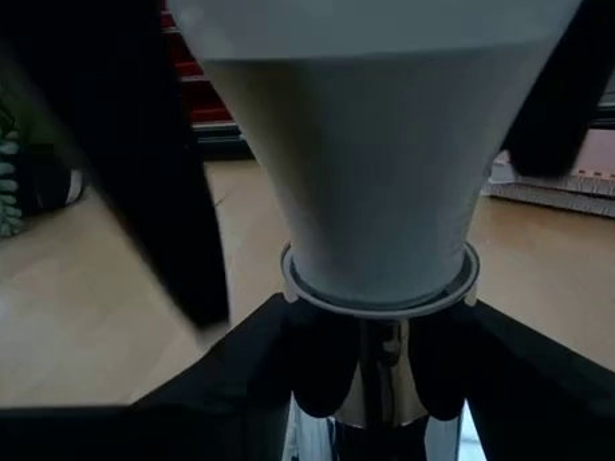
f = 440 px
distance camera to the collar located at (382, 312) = 7.5 cm
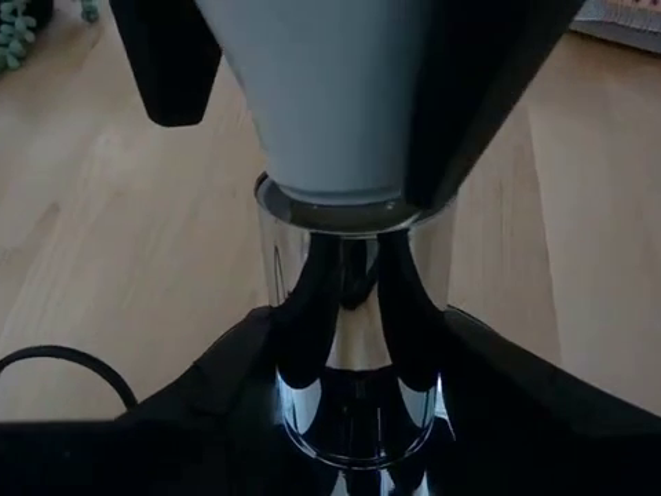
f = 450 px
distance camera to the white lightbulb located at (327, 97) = 6.7 cm
